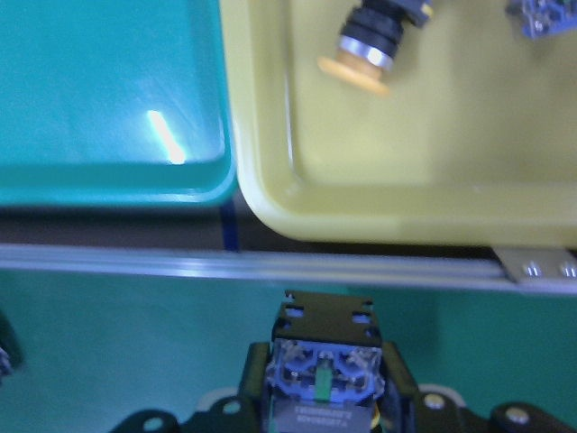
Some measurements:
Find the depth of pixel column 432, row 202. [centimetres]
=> 22.6 cm
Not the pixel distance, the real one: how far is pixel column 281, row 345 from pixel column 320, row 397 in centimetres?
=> 2.2 cm
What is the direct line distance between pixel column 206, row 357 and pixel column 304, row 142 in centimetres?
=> 16.6 cm
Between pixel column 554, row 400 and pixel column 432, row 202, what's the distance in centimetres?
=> 15.2 cm
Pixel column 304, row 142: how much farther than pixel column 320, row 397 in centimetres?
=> 12.0 cm
